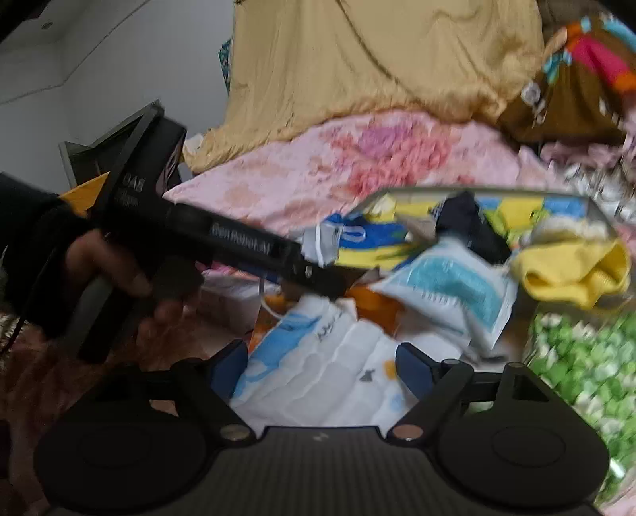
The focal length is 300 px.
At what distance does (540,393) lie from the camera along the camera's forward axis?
0.211 feet

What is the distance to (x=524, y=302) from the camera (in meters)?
0.165

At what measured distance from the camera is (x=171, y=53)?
1.120 meters

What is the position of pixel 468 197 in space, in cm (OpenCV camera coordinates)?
(13.3, -7.2, 23.7)

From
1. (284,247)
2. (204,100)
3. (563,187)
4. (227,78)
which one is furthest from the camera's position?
(204,100)

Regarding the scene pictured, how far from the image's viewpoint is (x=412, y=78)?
66.7cm

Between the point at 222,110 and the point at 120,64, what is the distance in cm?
98.4

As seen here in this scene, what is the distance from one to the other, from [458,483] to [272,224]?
0.445 metres

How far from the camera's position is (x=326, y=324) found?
0.511 feet

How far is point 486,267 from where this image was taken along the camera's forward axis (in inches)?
6.77

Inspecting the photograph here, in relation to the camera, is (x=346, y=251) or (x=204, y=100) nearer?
(x=346, y=251)

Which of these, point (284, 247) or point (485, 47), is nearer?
point (284, 247)

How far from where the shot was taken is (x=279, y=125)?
80.6 centimetres

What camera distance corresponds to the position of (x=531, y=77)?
0.446 metres

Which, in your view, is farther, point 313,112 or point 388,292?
point 313,112

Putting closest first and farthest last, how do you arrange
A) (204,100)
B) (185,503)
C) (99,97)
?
(185,503), (204,100), (99,97)

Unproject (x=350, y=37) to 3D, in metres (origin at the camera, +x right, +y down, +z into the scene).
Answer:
(0.101, -0.819, 0.762)

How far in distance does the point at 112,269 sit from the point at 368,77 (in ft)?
2.881

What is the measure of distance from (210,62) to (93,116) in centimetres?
122.7

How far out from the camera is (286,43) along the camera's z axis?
2.848ft

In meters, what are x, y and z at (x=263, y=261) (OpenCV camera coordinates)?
(-0.035, -0.009, 0.174)

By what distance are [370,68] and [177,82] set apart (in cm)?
113.0
